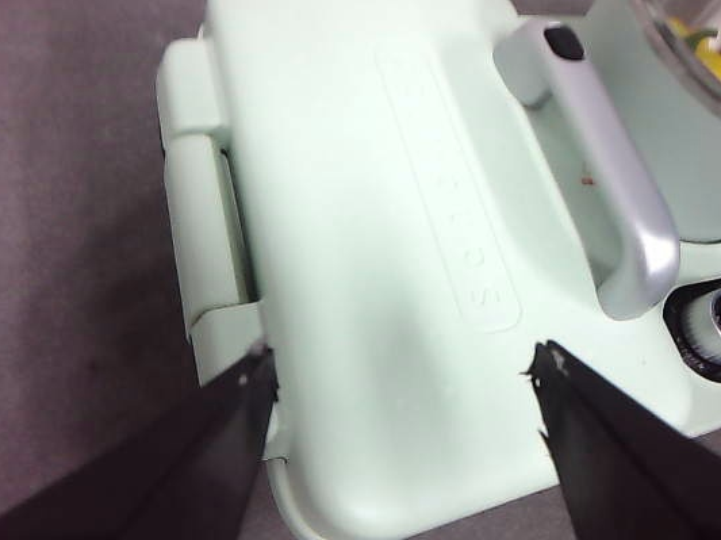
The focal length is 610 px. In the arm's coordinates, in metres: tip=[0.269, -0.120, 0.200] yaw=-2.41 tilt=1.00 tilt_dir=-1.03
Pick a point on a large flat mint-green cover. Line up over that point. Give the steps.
Large flat mint-green cover: at (371, 229)
Where the gripper would land: (333, 445)
Offset right in the picture ≈ 0.007 m
Offset up in the picture ≈ 0.081 m
Picture right, in the arm's axes = (cos(yaw), sin(yaw)) = (cos(-2.41), sin(-2.41)) = (-0.744, -0.668)
Picture up, in the arm's axes = (-sin(yaw), cos(yaw)) = (0.668, -0.744)
Move = offset right × picture right + offset up × picture up = 0.007 × (-0.744, -0.668) + 0.081 × (0.668, -0.744) = (0.049, -0.065) m
New position = tip + move = (0.269, -0.120) + (0.049, -0.065) = (0.318, -0.185) m
Length of the move = √(0.049² + (-0.065)²) = 0.081 m
Already lined up (within 0.02 m)? 0.081 ≥ 0.02, so no
